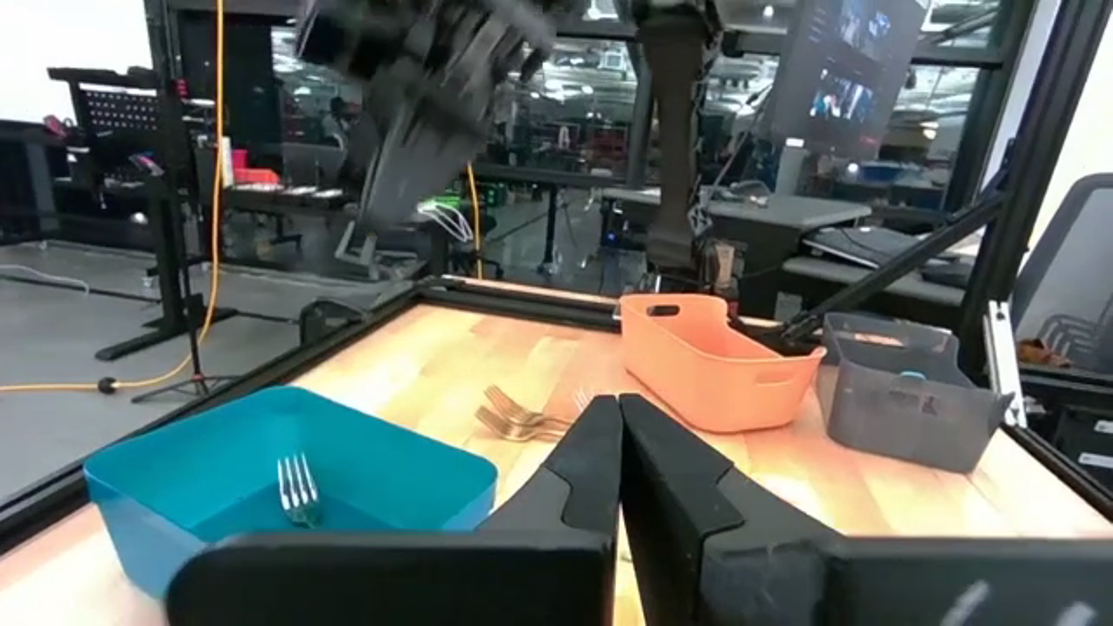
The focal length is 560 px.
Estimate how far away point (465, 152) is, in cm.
30.5
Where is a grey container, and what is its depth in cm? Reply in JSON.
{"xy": [910, 414], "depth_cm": 48.7}
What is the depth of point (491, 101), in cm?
30.0
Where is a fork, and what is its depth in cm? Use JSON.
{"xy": [299, 496], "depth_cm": 36.9}
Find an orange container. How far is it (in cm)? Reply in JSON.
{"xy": [724, 381], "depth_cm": 49.7}
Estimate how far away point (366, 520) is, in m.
0.361
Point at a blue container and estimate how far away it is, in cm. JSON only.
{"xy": [183, 480], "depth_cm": 33.3}
